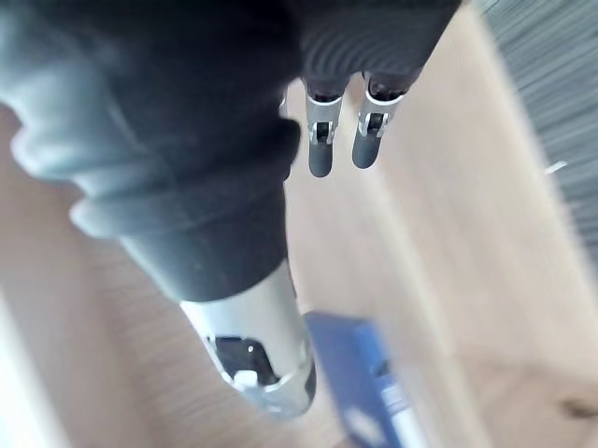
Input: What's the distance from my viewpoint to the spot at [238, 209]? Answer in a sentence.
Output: The distance between the lens and the spot at [238, 209] is 5.8 centimetres.
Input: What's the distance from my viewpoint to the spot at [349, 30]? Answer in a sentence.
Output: The distance between the lens and the spot at [349, 30] is 6.4 centimetres.
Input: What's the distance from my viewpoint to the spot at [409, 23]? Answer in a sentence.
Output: The distance between the lens and the spot at [409, 23] is 6.5 centimetres.
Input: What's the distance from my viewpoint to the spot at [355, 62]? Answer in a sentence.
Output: The distance between the lens and the spot at [355, 62] is 7.6 centimetres.
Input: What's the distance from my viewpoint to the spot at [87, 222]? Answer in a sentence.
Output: The distance between the lens and the spot at [87, 222] is 5.6 centimetres.
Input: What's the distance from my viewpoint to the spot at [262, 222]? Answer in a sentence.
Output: The distance between the lens and the spot at [262, 222] is 6.4 centimetres.
